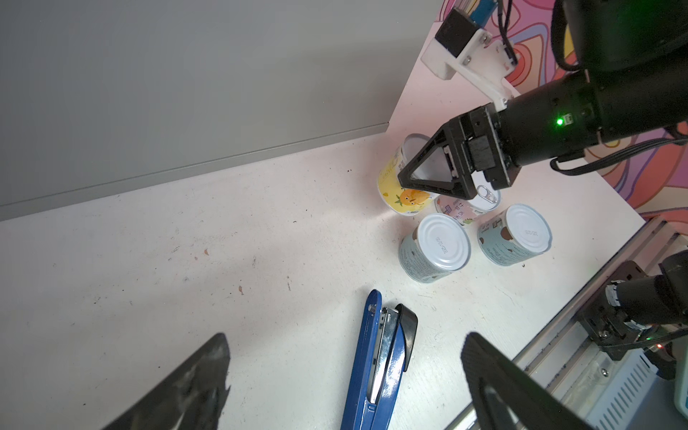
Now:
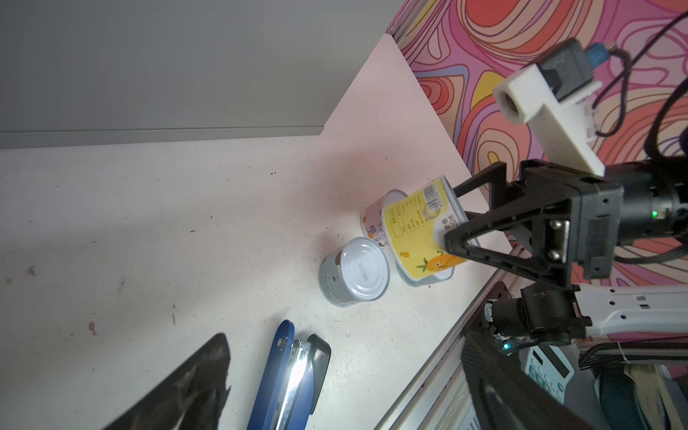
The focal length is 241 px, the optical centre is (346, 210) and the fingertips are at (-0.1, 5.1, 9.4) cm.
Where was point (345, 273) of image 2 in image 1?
[423, 246]
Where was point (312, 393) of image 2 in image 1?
[404, 353]
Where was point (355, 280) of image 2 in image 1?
[434, 252]
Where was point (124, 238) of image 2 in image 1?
[252, 229]
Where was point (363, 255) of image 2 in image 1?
[438, 229]
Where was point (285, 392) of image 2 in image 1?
[379, 350]
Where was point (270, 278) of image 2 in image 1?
[356, 256]
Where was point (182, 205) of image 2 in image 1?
[285, 203]
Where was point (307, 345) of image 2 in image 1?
[395, 312]
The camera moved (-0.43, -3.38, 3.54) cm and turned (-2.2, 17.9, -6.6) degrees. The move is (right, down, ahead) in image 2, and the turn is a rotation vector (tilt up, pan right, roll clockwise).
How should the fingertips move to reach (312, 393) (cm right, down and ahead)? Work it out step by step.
In image 1: (404, 353)
Lens distortion: small
Corrected for the turn = (404, 353) rotated by (2.2, -17.9, 6.6) degrees = (312, 340)
Shift in y = 340 − 393 = -53 px
Pixels from centre = 340 − 210 = 130 px
Depth = (focal length × move down − pixels from centre × move ahead) / shift = (241 × (-3.38) − 130 × 3.54) / (-53) = (-814.58 − 460.2) / (-53) = -1274.78 / (-53) = 24.1 cm
Right of the camera ≈ -3.5 cm
Down from the camera ≈ 17.2 cm
From the fingertips = (right, down, depth) − fingertips = (-3.5, 17.2, 24.1) − (-0.1, 5.1, 9.4) = (-3.4, 12.1, 14.7) cm
Between the fingers? no
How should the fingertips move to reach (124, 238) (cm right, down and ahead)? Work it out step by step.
In image 1: (252, 229)
Lens distortion: small
Corrected for the turn = (252, 229) rotated by (2.2, -17.9, 6.6) degrees = (148, 204)
Shift in y = 204 − 238 = -34 px
Pixels from centre = 204 − 210 = -6 px
Depth = (focal length × move down − pixels from centre × move ahead) / shift = (241 × (-3.38) − (-6) × 3.54) / (-34) = (-814.58 − (-21.24)) / (-34) = -793.34 / (-34) = 23.3 cm
Right of the camera = (x − centre x) × depth / focal length = (124 − 346) × 23.3 / 241 = -21.5 cm
Down from the camera = (y − centre y) × depth / focal length = (238 − 210) × 23.3 / 241 = 2.7 cm
From the fingertips = (right, down, depth) − fingertips = (-21.5, 2.7, 23.3) − (-0.1, 5.1, 9.4) = (-21.4, -2.4, 13.9) cm
Between the fingers? no
